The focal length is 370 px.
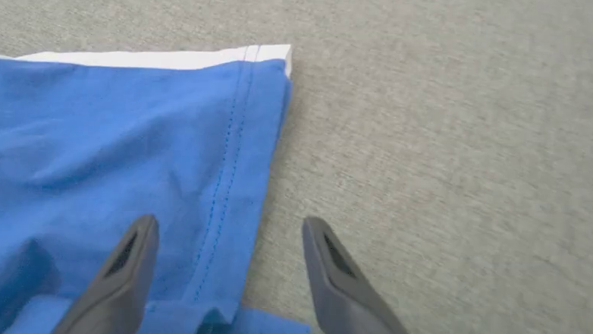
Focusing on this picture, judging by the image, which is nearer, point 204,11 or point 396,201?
point 396,201

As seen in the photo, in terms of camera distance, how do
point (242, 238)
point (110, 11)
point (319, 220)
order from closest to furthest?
1. point (319, 220)
2. point (242, 238)
3. point (110, 11)

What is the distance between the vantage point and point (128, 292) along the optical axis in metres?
0.076

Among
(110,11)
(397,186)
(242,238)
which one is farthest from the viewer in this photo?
(110,11)

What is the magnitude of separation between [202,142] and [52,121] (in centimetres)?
6.7

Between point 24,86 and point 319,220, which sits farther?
point 24,86

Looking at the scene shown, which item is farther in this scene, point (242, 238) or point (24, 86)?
point (24, 86)

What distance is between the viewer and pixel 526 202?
152mm

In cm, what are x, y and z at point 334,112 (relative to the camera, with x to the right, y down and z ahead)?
(1.5, -2.3, 16.5)

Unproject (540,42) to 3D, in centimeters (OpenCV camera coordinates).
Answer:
(11.7, -6.0, 20.3)

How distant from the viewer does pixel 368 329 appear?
75 millimetres

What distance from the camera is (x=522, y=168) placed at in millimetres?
160

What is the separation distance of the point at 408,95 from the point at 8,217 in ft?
0.552

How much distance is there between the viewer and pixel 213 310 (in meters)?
0.112

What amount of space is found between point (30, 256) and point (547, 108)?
8.39 inches

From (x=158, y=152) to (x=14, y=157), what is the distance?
0.056m

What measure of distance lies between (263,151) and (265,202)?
0.76 inches

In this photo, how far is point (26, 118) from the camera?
0.143 m

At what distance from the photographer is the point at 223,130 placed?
0.143m

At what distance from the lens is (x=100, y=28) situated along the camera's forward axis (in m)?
0.182

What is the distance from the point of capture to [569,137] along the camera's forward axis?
0.171m

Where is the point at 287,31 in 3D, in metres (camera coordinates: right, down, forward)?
(-0.005, -0.067, 0.189)

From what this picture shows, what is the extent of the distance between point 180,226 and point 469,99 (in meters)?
0.134
